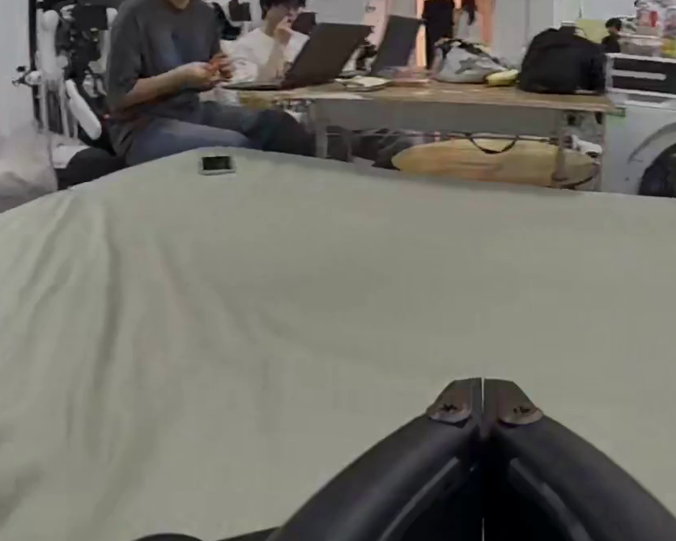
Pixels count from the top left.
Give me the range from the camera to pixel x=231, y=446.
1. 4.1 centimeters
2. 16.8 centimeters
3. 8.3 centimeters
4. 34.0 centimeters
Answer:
4
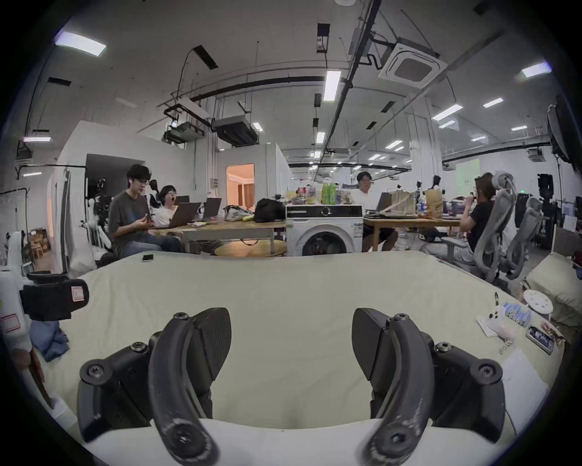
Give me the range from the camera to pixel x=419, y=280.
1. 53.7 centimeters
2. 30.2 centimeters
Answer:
1
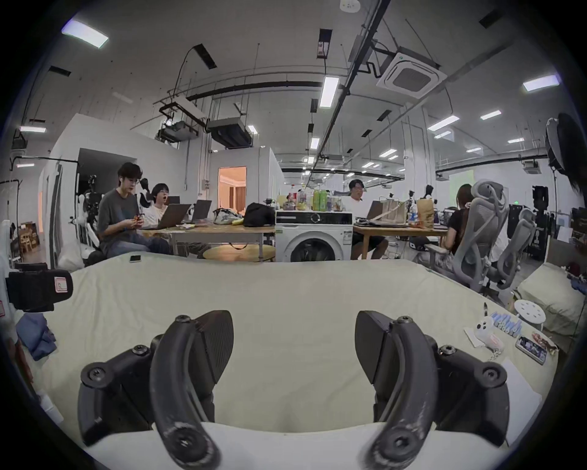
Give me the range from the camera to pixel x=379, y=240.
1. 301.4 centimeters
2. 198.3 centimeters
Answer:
2
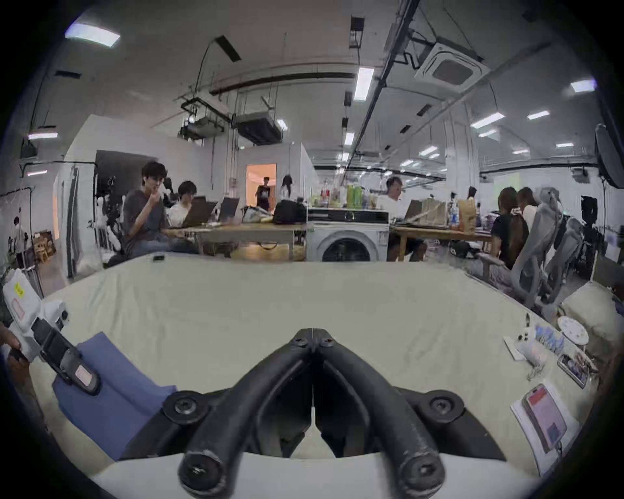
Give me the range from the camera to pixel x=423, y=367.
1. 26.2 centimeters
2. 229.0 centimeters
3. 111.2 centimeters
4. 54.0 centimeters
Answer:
1
